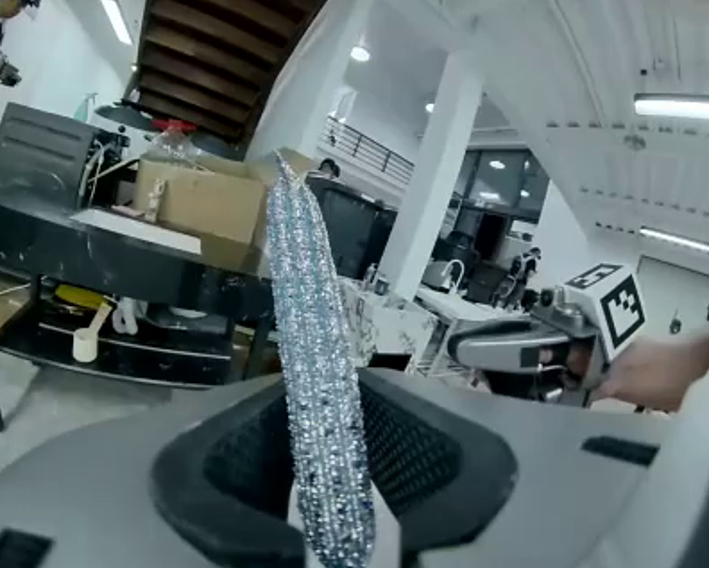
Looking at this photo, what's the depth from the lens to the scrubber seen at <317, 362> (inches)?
3.1in or so.
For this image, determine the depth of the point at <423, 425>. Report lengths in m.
About 0.072m.
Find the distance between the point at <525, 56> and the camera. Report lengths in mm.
I'd say 1563mm.
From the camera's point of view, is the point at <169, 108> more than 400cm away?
No
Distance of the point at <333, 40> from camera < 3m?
Yes
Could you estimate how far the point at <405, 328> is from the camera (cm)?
Looks like 130.5cm.
